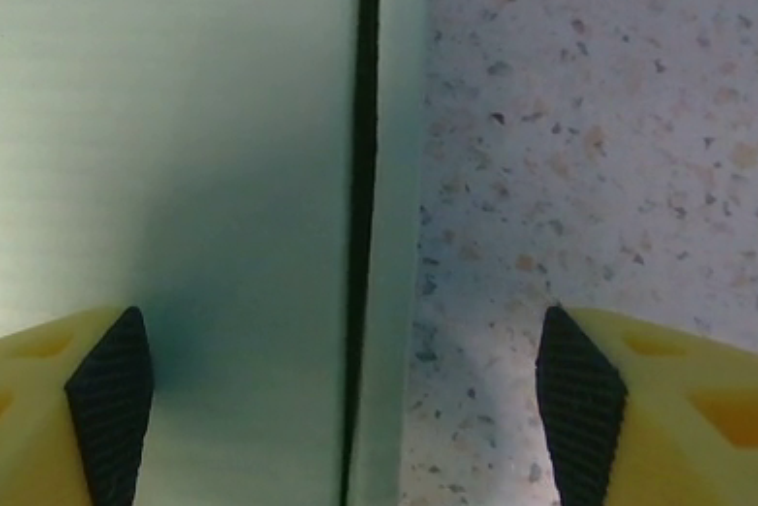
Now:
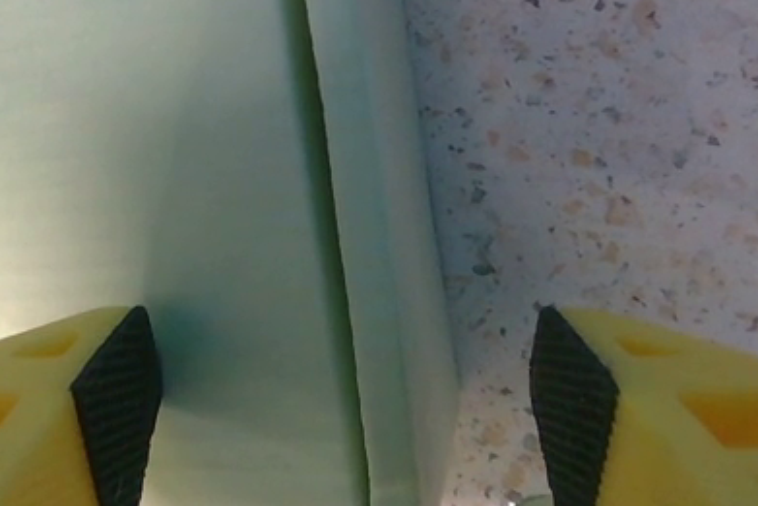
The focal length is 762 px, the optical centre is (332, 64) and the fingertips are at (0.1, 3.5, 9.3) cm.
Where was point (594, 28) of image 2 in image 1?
[549, 148]
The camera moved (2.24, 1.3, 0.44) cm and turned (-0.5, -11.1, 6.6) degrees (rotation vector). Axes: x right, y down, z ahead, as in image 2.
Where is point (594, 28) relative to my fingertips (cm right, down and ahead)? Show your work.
In image 1: (549, 148)
Lens distortion: small
Without the rotation = (549, 148) rotated by (0.5, 11.1, -6.6) degrees = (728, 111)
Parallax in x = 728 - 594 = 134 px
Pixels from centre = 728 - 332 = 396 px
Depth = (focal length * move right - pixels from centre * move ahead) / parallax = (762 * 2.24 - 396 * 0.44) / 134 = (1706.88 - 174.24) / 134 = 1532.64 / 134 = 11.4 cm
Right of the camera = (x - centre x) * depth / focal length = (594 - 332) * 11.4 / 762 = 3.9 cm
Down from the camera = (y - centre y) * depth / focal length = (28 - 64) * 11.4 / 762 = -0.5 cm
From the fingertips = (right, down, depth) - fingertips = (3.9, -0.5, 11.4) - (0.1, 3.5, 9.3) = (3.8, -4.0, 2.1) cm
Between the fingers? no
